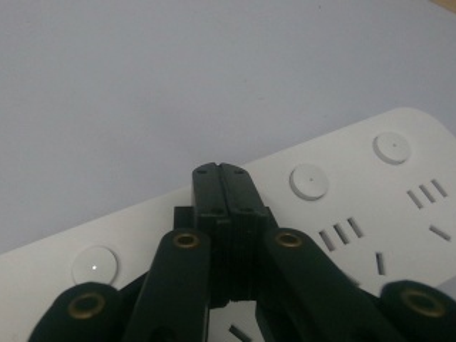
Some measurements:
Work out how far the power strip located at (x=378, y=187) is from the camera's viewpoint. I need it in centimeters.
The power strip located at (x=378, y=187) sits about 12 cm away.
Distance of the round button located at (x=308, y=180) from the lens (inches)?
It's roughly 5 in from the lens.
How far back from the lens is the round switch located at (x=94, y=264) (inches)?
It's roughly 4 in from the lens.
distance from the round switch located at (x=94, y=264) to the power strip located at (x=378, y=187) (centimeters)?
~11 cm
